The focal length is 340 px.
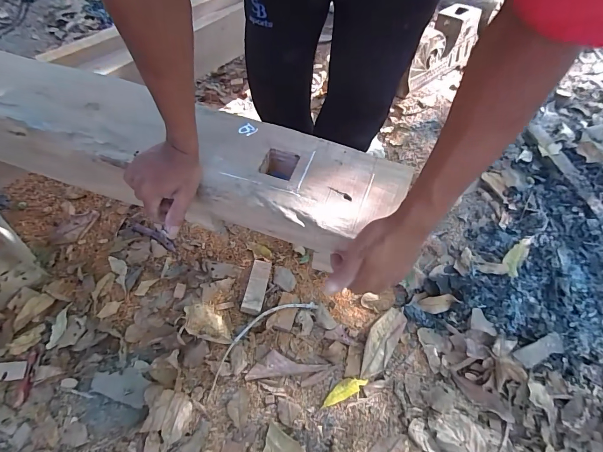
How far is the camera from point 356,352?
0.864 metres

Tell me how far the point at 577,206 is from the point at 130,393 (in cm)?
131.4

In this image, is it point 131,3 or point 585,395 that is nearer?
point 131,3

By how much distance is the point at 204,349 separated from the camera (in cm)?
85.8

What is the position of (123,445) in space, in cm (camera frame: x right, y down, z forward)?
(-40.0, 49.3, 74.9)

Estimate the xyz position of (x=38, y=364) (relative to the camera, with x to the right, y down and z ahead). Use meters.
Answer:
(-0.640, 0.337, 0.804)

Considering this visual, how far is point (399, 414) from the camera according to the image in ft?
2.626

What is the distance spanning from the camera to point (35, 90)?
1.852 feet

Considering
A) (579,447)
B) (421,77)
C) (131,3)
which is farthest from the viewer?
(421,77)

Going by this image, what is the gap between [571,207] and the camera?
1.018 metres

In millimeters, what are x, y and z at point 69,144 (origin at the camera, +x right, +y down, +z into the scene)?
(-358, -125, 513)

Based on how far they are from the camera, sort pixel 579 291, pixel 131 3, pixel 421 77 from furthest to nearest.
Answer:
pixel 421 77
pixel 579 291
pixel 131 3

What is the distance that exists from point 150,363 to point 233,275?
0.301 meters

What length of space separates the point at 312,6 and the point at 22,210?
1041 mm

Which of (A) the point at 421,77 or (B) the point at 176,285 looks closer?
(B) the point at 176,285

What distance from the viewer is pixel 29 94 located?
55.6 centimetres

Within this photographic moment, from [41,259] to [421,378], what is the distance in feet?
3.497

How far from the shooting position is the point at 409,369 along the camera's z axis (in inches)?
33.41

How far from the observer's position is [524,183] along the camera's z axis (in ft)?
3.382

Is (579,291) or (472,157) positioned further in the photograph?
(579,291)

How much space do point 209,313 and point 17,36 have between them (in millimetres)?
1503

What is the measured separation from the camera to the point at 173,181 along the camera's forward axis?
45.0 cm

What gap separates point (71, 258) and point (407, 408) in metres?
0.976
